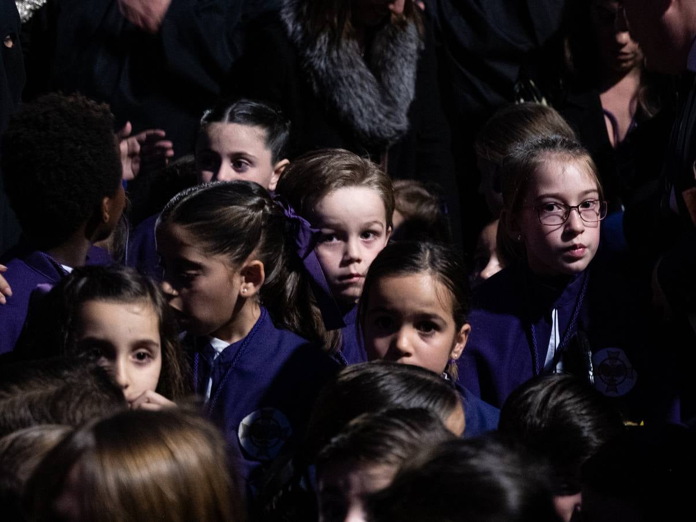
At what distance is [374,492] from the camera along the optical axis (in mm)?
3652

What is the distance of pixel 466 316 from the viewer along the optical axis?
20.5 feet

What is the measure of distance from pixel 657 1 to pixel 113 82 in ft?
12.2

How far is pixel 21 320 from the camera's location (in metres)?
5.53

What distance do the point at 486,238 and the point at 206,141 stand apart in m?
1.18

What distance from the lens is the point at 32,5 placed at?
9.78m

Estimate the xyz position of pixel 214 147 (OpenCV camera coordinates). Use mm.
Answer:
(-497, -424, 7741)

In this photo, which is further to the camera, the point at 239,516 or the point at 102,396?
the point at 102,396

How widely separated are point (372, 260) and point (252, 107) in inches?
52.1

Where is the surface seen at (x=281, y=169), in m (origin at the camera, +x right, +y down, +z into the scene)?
(-0.26, -0.35, 7.98)

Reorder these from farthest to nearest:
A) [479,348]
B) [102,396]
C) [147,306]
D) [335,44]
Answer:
[335,44] > [479,348] > [147,306] > [102,396]

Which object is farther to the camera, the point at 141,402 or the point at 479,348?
the point at 479,348

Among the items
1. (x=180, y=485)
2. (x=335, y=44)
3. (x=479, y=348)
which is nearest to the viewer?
(x=180, y=485)

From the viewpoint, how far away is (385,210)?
23.8 feet

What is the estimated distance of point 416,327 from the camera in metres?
5.88

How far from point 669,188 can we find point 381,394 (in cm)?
151

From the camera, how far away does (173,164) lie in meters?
8.28

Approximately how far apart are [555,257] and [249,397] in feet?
3.87

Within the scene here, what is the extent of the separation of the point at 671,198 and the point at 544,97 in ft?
11.7

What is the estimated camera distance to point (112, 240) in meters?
7.28

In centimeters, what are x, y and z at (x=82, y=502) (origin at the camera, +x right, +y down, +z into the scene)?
(-42, 38, 327)

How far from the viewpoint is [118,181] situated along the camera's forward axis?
6.03 m

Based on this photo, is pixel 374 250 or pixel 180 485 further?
pixel 374 250
